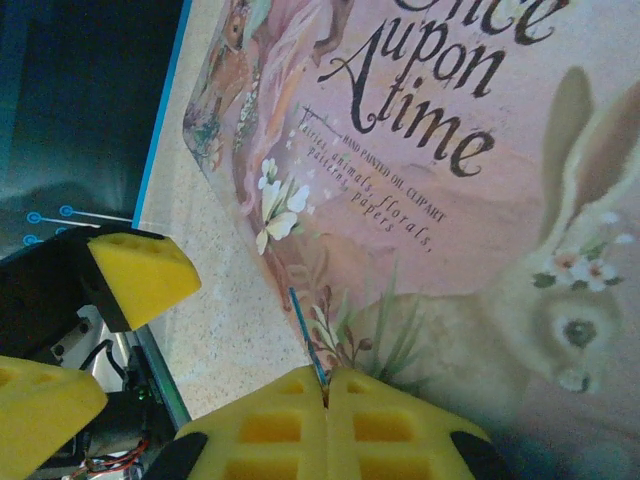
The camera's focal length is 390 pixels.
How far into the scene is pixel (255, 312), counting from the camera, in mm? around 304 mm
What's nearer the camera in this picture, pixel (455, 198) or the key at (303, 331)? pixel (455, 198)
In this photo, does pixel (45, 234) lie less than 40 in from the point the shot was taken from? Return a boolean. true
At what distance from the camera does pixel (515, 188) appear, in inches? around 3.0 in
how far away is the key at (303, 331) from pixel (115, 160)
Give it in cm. around 62.2 cm
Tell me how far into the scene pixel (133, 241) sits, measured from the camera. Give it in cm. around 21.6 cm
